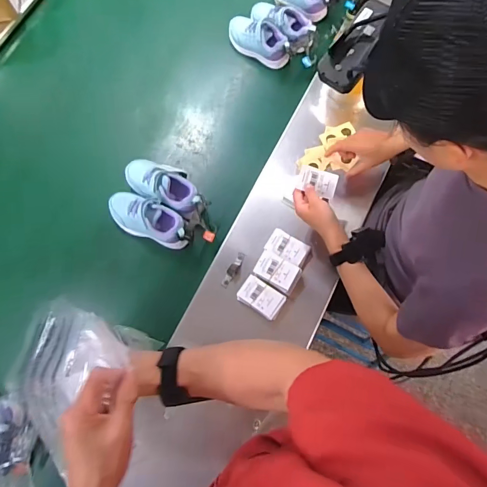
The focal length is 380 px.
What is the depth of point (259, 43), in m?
0.878
